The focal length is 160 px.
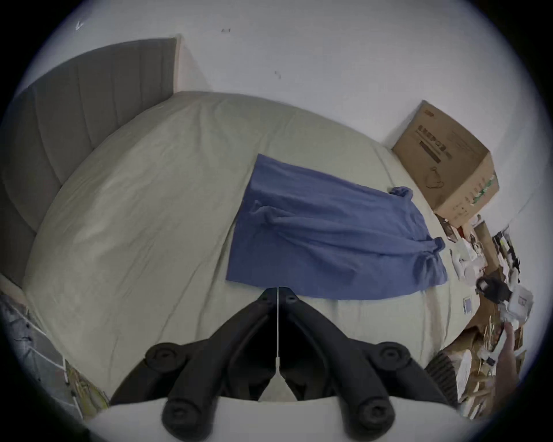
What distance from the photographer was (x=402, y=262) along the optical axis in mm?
314

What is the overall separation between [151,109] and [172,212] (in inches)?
25.24

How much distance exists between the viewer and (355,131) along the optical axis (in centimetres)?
84.3

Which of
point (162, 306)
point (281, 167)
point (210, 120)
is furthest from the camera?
point (210, 120)

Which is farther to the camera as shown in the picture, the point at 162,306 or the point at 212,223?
the point at 212,223

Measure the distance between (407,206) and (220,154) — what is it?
615mm

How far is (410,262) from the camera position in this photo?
31.9cm

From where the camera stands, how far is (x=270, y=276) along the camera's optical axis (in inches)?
9.00

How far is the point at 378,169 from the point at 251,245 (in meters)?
0.62

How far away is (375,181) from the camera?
49.5cm

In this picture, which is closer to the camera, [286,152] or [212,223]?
[212,223]

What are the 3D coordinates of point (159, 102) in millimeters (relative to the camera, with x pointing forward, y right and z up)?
(514, -569, 579)

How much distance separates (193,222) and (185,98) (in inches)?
30.10

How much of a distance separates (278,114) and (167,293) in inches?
29.43

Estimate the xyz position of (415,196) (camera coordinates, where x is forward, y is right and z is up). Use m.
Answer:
(0.583, 0.650, 0.121)

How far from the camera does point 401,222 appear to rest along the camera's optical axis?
40.2 cm

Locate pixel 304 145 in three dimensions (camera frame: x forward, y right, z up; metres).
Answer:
(0.491, 0.090, 0.247)

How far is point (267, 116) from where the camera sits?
1.914 feet

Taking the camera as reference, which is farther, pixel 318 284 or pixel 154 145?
pixel 154 145

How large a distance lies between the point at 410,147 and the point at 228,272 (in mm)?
1236

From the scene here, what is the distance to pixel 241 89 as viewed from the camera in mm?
685

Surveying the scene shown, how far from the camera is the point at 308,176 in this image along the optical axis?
387 millimetres

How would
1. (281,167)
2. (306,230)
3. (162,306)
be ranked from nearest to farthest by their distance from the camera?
1. (162,306)
2. (306,230)
3. (281,167)
